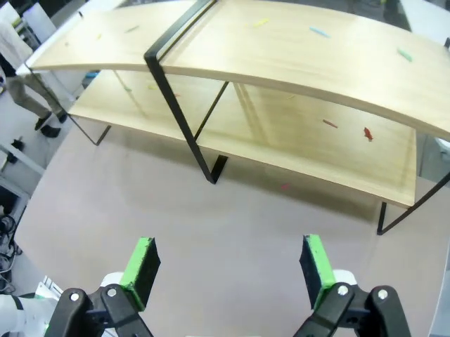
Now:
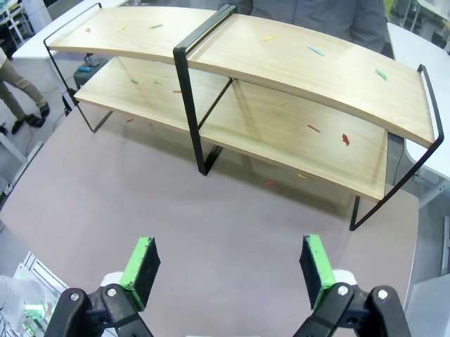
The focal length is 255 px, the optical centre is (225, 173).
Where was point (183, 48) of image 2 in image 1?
[154, 53]
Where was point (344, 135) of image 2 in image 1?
[366, 129]
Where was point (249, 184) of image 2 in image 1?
[263, 190]
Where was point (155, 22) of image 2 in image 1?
[131, 24]
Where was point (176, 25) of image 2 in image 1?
[154, 24]
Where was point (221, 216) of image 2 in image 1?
[233, 229]
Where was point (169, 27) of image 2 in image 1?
[146, 27]
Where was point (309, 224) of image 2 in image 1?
[331, 231]
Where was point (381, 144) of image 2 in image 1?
[409, 137]
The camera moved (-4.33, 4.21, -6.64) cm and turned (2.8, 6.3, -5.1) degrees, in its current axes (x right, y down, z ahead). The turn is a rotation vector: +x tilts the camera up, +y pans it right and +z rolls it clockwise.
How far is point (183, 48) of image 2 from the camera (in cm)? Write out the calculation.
Same point in image 1: (154, 53)
Lens distortion: too large to triangulate
Depth by eye ≈ 34.7 cm
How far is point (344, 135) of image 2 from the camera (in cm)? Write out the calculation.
Same point in image 1: (366, 129)
Lens distortion: too large to triangulate
Depth by eye ≈ 50.0 cm
